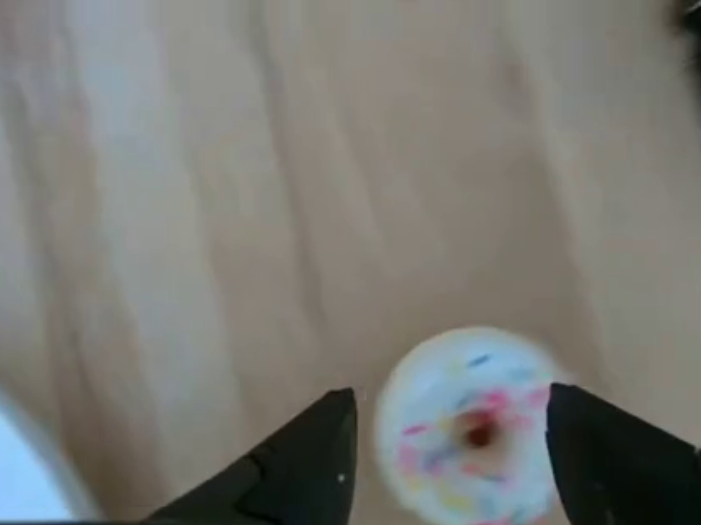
**Q: lateral offset of the tiny white sprinkled donut at (465,467) from the end effector's fingertips. Answer in centimetres.**
0.6 cm to the right

**how far forward must the claw go to be level with the tiny white sprinkled donut at (465,467)
Answer in centimetres.**
1.1 cm

**Up-down offset from the TCP line to the tiny white sprinkled donut at (465,467), per the wrist camera, in centimetres?**
2.5 cm down

